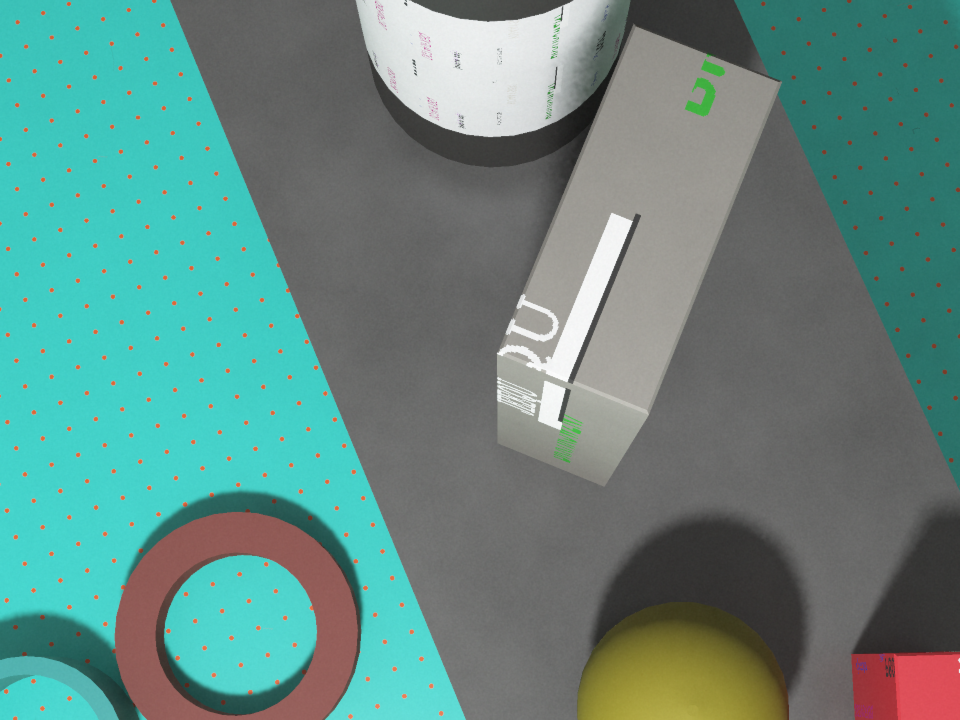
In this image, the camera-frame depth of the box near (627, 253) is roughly 18.2 inches.
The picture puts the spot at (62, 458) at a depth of 37.0 inches.
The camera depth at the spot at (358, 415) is 25.8 inches.
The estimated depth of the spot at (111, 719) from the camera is 34.3 inches.
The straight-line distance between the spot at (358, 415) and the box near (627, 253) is 8.4 inches.
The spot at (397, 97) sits 24.9 inches from the camera.
